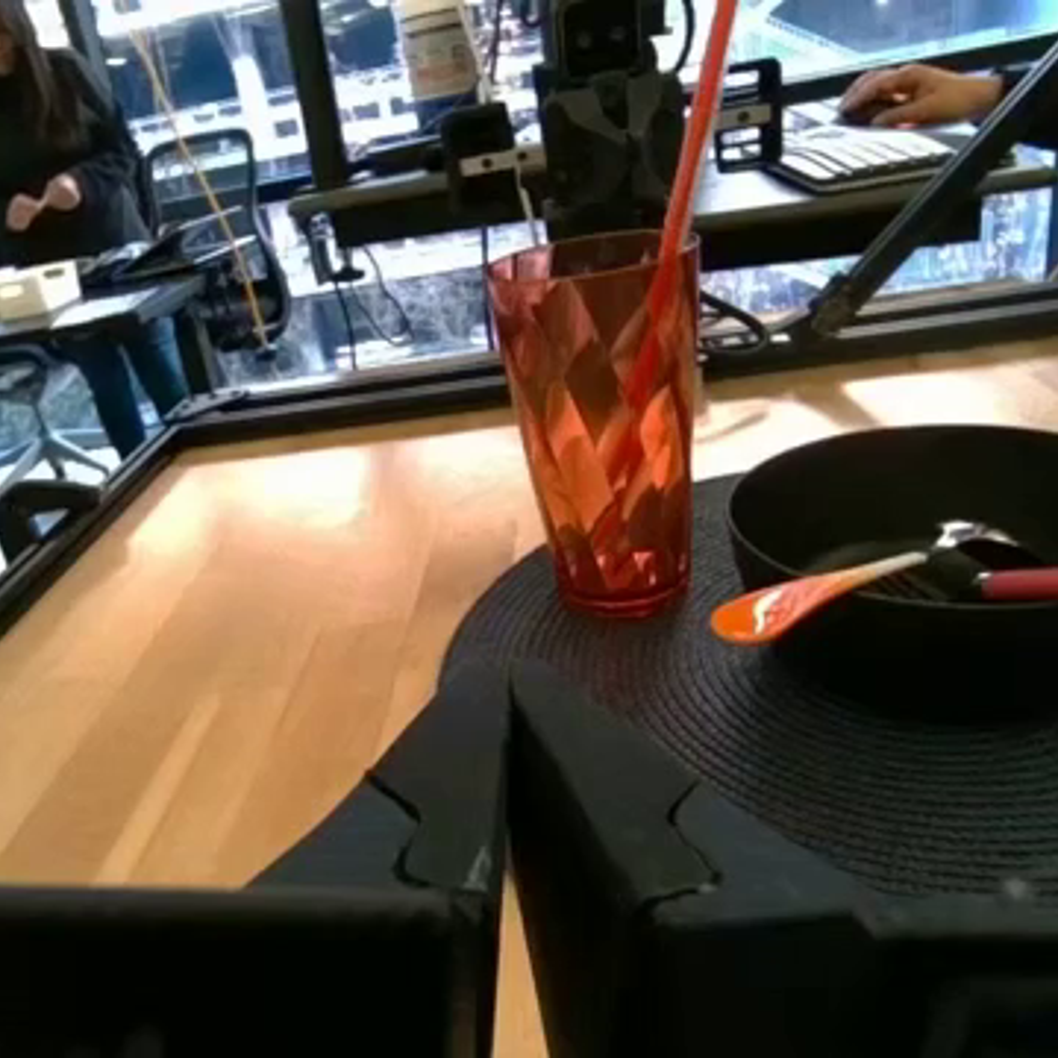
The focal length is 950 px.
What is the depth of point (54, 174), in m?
2.606
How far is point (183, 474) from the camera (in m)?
0.782
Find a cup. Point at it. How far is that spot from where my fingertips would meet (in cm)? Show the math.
Where the fingertips would meet: at (502, 704), depth ≈ 11.0 cm
Cup: at (603, 421), depth ≈ 41.2 cm
Forward = object depth - fingertip depth = 41.2 - 11.0 = 30.2 cm
Right of the fingertips ≈ 7.2 cm
Down from the fingertips ≈ -7.0 cm
Distance = √(forward² + right² + down²) = √(30.2² + 7.2² + (-7.0)²) = 31.8 cm
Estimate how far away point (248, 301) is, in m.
3.004
